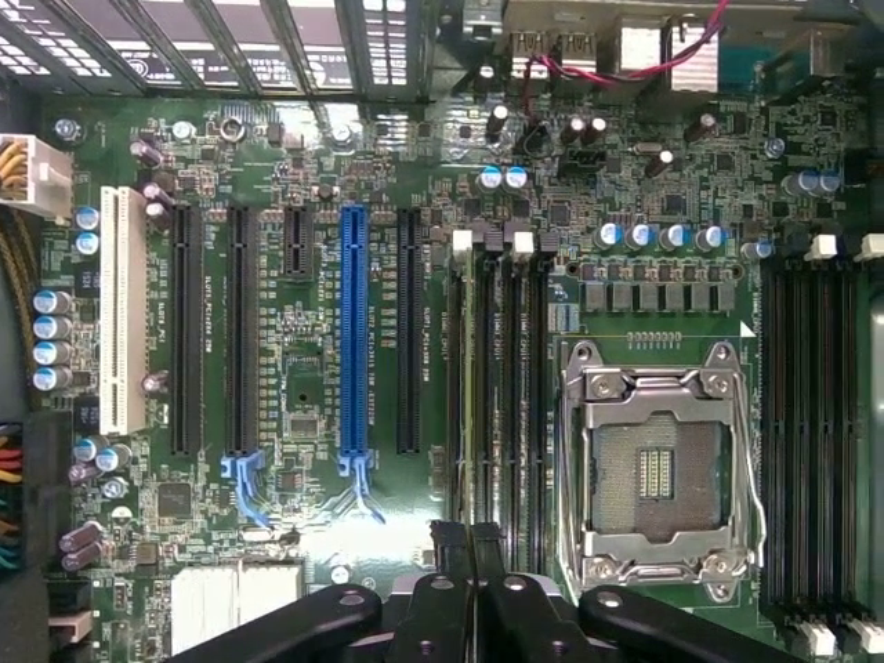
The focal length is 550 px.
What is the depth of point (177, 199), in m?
0.202
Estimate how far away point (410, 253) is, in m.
0.202
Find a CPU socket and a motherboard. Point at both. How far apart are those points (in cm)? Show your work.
CPU socket: at (658, 504), depth: about 21.0 cm
Motherboard: at (341, 332), depth: about 20.0 cm
Difference in the image plane: about 13.8 cm
Depth difference = 21.0 - 20.0 = 1.0 cm
Total distance = sqrt(difference in the image plane^2 + depth difference^2) = sqrt(13.8^2 + 1.0^2) = 13.8 cm
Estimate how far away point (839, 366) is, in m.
0.215
